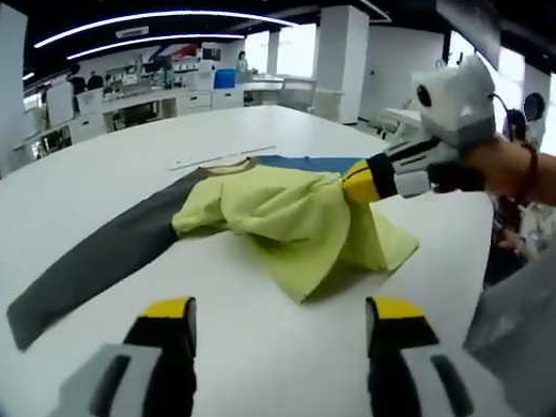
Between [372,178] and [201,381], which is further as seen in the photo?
[372,178]

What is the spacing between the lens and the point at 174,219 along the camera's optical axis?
0.933 feet

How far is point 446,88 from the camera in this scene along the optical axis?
0.12 metres

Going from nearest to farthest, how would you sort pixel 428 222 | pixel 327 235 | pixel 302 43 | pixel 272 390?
pixel 272 390
pixel 327 235
pixel 428 222
pixel 302 43

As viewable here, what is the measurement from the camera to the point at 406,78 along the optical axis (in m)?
3.67

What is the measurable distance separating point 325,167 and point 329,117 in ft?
13.78

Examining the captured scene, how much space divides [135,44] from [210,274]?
286.98 inches

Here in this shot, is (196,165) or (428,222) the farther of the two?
(196,165)

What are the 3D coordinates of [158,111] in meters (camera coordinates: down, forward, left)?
(-1.394, 2.719, 1.727)

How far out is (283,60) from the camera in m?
5.34

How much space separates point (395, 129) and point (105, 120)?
140.55 inches

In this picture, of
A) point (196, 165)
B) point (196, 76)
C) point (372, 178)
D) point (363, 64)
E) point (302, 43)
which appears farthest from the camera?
point (302, 43)

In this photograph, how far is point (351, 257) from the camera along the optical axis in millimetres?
261

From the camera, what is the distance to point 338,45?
3500 mm

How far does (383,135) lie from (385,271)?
327.8cm

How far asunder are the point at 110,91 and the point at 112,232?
215.56 inches

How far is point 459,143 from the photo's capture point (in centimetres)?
13.8

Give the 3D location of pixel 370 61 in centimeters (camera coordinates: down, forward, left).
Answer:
(-342.2, 412.2, -216.3)

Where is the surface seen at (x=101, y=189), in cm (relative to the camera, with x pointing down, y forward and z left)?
(-3.9, 37.3, 38.0)

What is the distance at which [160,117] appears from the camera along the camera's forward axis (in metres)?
2.68

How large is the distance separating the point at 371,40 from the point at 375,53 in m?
0.39

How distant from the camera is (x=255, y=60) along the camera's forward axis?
5802mm

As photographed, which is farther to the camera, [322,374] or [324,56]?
[324,56]
